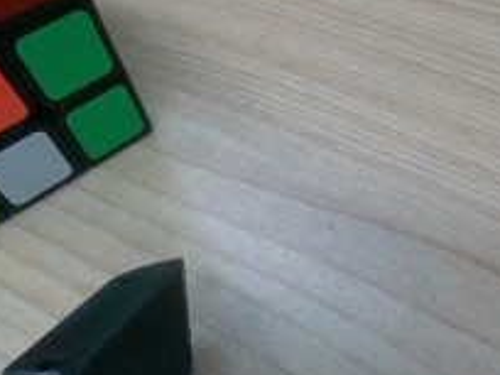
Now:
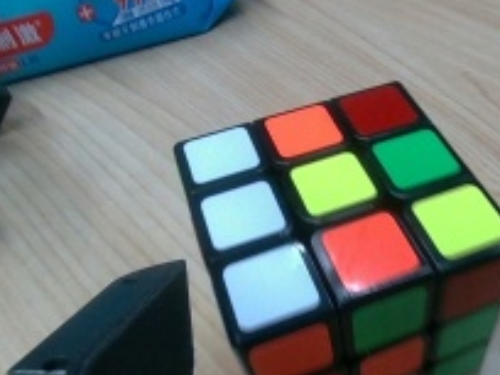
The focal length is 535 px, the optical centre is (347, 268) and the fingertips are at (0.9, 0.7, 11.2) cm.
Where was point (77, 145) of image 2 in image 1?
out of view
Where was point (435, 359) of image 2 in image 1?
[50, 104]
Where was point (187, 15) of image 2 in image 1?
out of view
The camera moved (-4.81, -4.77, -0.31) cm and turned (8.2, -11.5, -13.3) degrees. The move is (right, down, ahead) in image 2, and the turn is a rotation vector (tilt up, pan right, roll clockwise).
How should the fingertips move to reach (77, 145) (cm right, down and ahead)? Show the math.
Same point in image 1: out of view, so can't triangulate
Estimated depth ≈ 20.7 cm
Right of the camera = (x − centre x) × depth ÷ focal length = (77 − 347) × 20.7 ÷ 535 = -10.4 cm
Down from the camera = (y − centre y) × depth ÷ focal length = (145 − 268) × 20.7 ÷ 535 = -4.8 cm
Offset = (right, down, depth) − fingertips = (-10.4, -4.8, 20.7) − (0.9, 0.7, 11.2) = (-11.3, -5.5, 9.5) cm
Would the fingertips close on that exact spot? no
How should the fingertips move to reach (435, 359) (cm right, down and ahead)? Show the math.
Same point in image 1: (50, 104)
Lens distortion: small
Corrected for the turn = (50, 104) rotated by (-8.2, 11.5, 13.3) degrees = (216, 149)
Shift in x = 216 − 435 = -219 px
Pixels from centre = 216 − 347 = -131 px
Depth = (focal length × move right − pixels from centre × move ahead) ÷ shift = (535 × (-4.81) − (-131) × (-0.31)) ÷ (-219) = (-2573.35 − 40.61) ÷ (-219) = -2613.96 ÷ (-219) = 11.9 cm
Right of the camera = (x − centre x) × depth ÷ focal length = (435 − 347) × 11.9 ÷ 535 = 2.0 cm
Down from the camera = (y − centre y) × depth ÷ focal length = (359 − 268) × 11.9 ÷ 535 = 2.0 cm
Offset = (right, down, depth) − fingertips = (2.0, 2.0, 11.9) − (0.9, 0.7, 11.2) = (1.1, 1.3, 0.7) cm
Would the fingertips close on that exact spot? maybe
